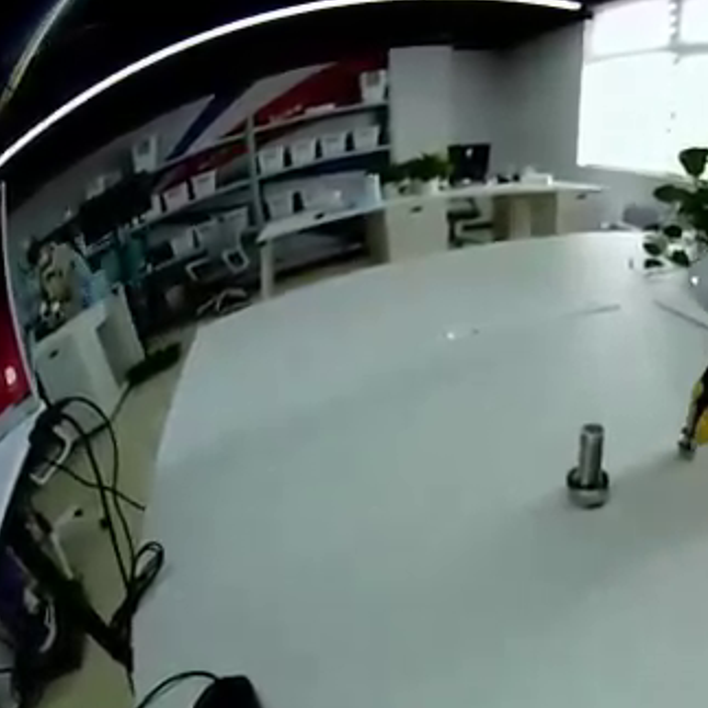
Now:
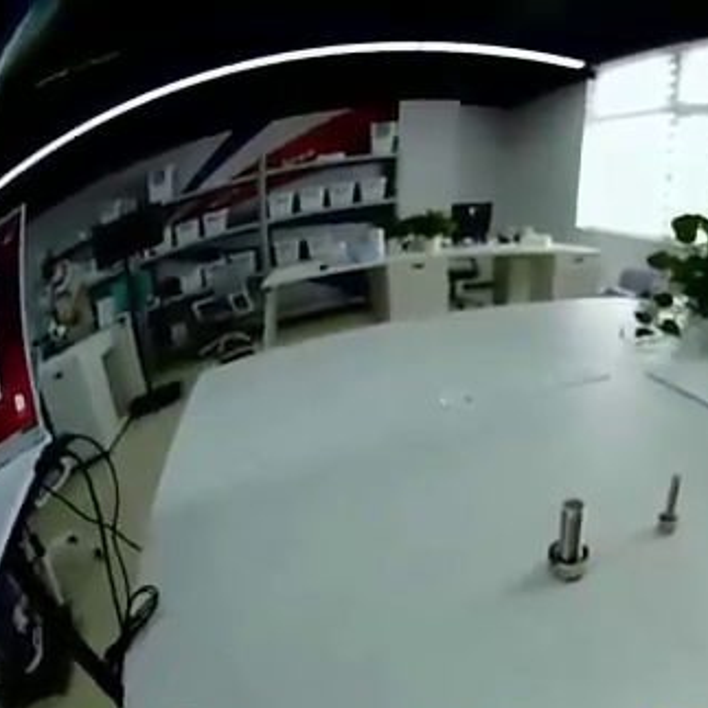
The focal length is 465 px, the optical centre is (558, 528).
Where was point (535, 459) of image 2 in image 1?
[546, 389]
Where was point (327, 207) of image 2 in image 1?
[319, 157]
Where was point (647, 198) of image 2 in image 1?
[650, 135]
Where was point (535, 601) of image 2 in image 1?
[551, 531]
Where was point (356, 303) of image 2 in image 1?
[354, 250]
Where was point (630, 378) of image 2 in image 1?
[640, 307]
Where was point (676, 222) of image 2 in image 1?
[682, 155]
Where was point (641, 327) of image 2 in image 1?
[650, 259]
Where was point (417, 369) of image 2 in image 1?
[420, 306]
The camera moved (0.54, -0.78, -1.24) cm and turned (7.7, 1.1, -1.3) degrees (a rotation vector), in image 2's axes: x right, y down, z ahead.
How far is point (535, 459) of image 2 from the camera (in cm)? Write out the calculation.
In image 1: (546, 389)
Lens distortion: small
Corrected for the turn = (546, 389) rotated by (-7.7, -1.1, 1.3) degrees = (540, 454)
Parallax in x = 540 − 535 = 5 px, too small to triangulate
Estimated depth ≈ 54.9 cm
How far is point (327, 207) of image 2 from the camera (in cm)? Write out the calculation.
In image 1: (319, 157)
Lens distortion: too large to triangulate
Estimated depth ≈ 372.1 cm
